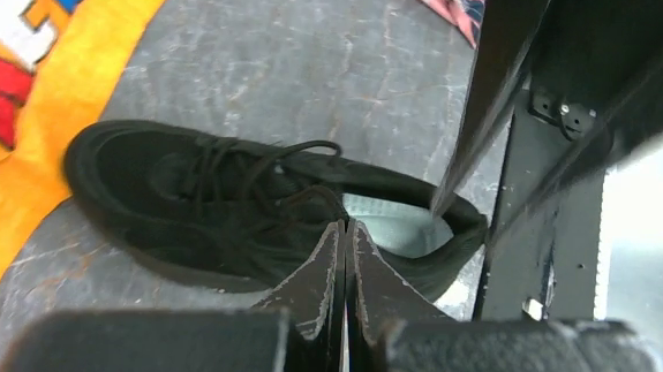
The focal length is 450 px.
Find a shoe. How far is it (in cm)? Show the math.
Location: (223, 213)
Endpoints: (74, 193), (483, 238)
Size in pixels = √((483 − 74)² + (238 − 193)²) = 411 px
Physical size ≈ 25.0 cm
Depth = focal length × physical size / size in pixels = 450 × 25.0 / 411 = 27.4 cm
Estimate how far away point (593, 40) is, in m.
0.154
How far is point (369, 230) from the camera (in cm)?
32.4
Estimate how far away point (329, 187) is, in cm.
26.2
